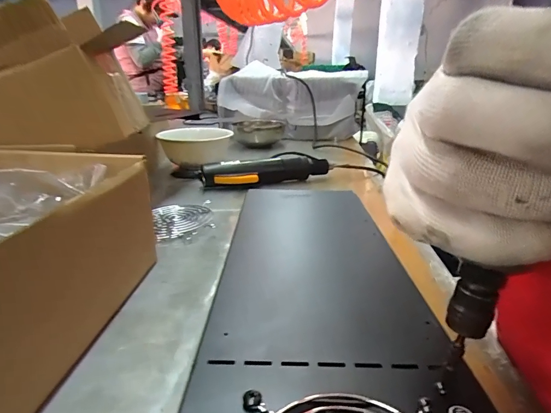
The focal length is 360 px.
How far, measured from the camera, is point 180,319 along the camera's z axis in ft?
0.903

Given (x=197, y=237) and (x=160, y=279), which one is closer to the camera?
(x=160, y=279)

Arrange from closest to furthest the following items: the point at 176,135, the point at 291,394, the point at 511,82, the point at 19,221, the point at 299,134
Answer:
the point at 511,82, the point at 291,394, the point at 19,221, the point at 176,135, the point at 299,134

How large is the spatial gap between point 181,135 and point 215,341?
591 mm

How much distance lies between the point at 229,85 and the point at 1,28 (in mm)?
658

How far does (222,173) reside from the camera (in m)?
0.570

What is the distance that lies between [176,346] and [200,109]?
1.458 m

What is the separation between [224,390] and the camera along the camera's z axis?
18.0 cm

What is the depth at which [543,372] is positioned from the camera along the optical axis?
19.1cm

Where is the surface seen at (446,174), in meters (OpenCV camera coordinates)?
(0.061, -0.011, 0.129)

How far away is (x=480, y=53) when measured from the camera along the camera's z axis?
0.380 ft

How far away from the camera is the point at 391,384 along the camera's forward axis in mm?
185

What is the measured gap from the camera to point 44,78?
0.341 m

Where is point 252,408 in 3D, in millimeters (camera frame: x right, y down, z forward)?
(-11, 95, 170)

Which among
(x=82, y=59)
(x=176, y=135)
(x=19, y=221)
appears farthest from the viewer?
(x=176, y=135)

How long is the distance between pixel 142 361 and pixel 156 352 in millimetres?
11

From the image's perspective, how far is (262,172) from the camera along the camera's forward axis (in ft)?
1.910

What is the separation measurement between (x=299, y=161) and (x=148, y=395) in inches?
17.97

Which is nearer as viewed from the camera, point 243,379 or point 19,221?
point 243,379

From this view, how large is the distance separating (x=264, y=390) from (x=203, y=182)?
41.6 cm

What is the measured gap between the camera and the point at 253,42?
62.74 inches

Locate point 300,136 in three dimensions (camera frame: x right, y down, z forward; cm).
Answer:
(6.6, -18.6, 96.9)

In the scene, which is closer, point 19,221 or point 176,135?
point 19,221
